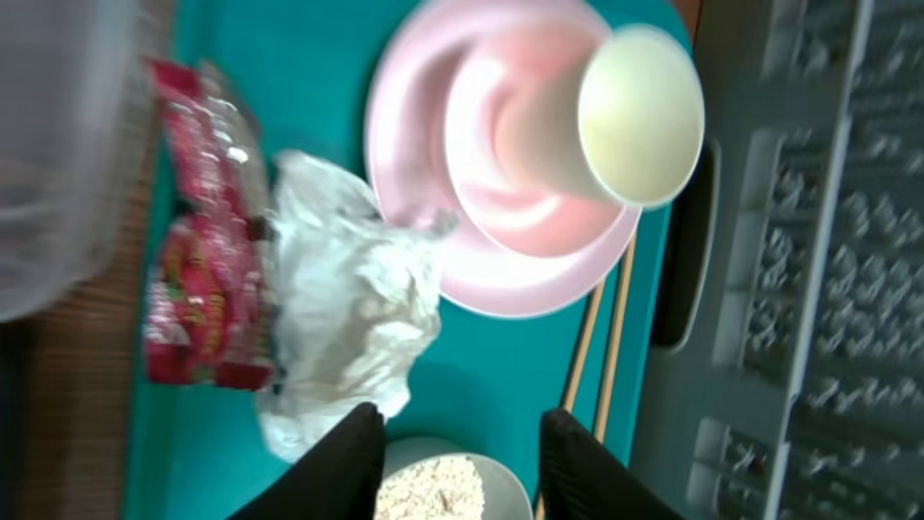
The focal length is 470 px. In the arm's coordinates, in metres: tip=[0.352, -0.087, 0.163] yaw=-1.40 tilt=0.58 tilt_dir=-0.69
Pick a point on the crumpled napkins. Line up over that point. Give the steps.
Crumpled napkins: at (354, 312)
Where the gripper would land: (334, 313)
Gap right in the picture ≈ 0.009 m
Gap up in the picture ≈ 0.000 m
Picture right, in the arm's axes = (cos(yaw), sin(yaw)) = (cos(-1.40), sin(-1.40)) = (0.170, -0.985)
Picture up, in the arm's axes = (-sin(yaw), cos(yaw)) = (0.985, 0.170)
Move = gap right · picture right + gap up · picture up = 0.009 · (0.170, -0.985) + 0.000 · (0.985, 0.170) = (0.002, -0.009) m
New position = tip + move = (0.352, -0.087) + (0.002, -0.009) = (0.354, -0.096) m
Length of the move = √(0.002² + (-0.009)²) = 0.009 m
Lined up already (within 0.02 m)? 0.009 < 0.02, so yes
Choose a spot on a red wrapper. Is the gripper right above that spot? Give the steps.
Red wrapper: at (202, 289)
Where the gripper would land: (334, 313)
Gap right in the picture ≈ -0.051 m
Gap up in the picture ≈ 0.012 m
Picture right, in the arm's axes = (cos(yaw), sin(yaw)) = (cos(-1.40), sin(-1.40)) = (0.170, -0.985)
Picture up, in the arm's axes = (-sin(yaw), cos(yaw)) = (0.985, 0.170)
Move = gap right · picture right + gap up · picture up = -0.051 · (0.170, -0.985) + 0.012 · (0.985, 0.170) = (0.003, 0.052) m
New position = tip + move = (0.352, -0.087) + (0.003, 0.052) = (0.355, -0.035) m
Length of the move = √(0.003² + 0.052²) = 0.052 m
Lined up (within 0.02 m)? 0.052 ≥ 0.02, so no
